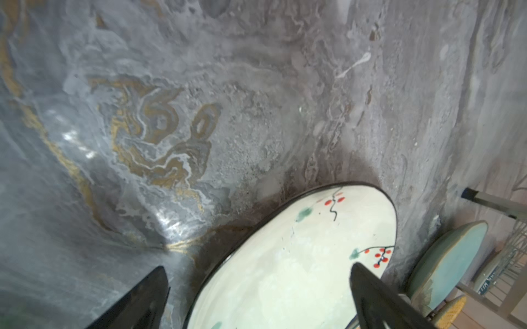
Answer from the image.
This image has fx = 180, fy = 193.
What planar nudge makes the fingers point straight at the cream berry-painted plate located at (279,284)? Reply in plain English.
Lining the jaws up with the cream berry-painted plate located at (279,284) requires a translation of 17 millimeters to the right and 65 millimeters down.
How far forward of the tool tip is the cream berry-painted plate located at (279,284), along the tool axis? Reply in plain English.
Moving straight along its axis, the tool tip reaches the level of the cream berry-painted plate located at (279,284) after 36 millimeters.
